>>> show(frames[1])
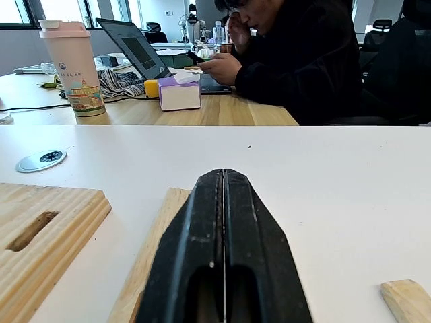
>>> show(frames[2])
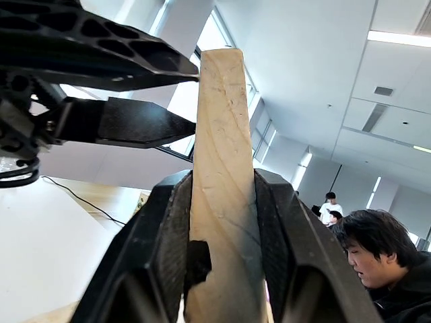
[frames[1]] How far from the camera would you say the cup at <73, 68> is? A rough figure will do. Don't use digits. four hundred seven millimetres
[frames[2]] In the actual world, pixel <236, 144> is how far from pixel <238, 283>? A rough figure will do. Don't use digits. fifty-seven millimetres
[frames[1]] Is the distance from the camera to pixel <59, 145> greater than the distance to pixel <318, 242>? yes
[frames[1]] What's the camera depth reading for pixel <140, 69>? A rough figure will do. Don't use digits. six hundred thirty-nine millimetres
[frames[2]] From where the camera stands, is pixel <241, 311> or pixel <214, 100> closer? pixel <241, 311>
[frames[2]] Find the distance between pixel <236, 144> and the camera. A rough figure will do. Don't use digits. ninety-six millimetres
